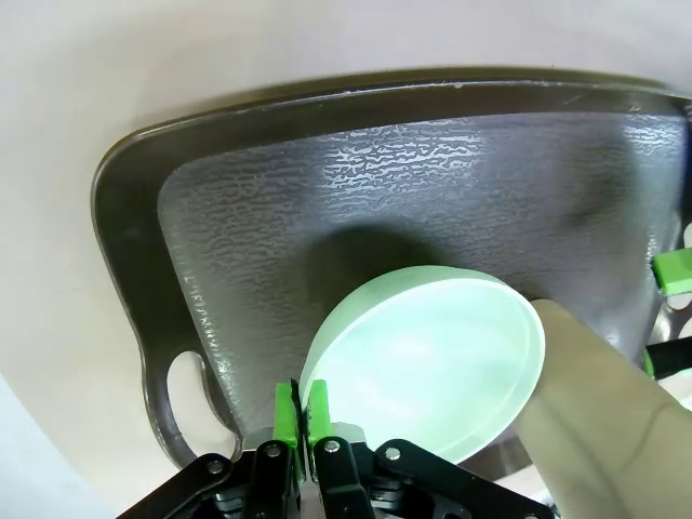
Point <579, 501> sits 12.5 cm from the camera.
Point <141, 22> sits 11.8 cm from the camera.
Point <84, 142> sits 13.4 cm from the camera.
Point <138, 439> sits 21.0 cm from the camera.
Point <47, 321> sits 16.4 cm from the camera.
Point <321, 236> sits 17.1 cm from the camera.
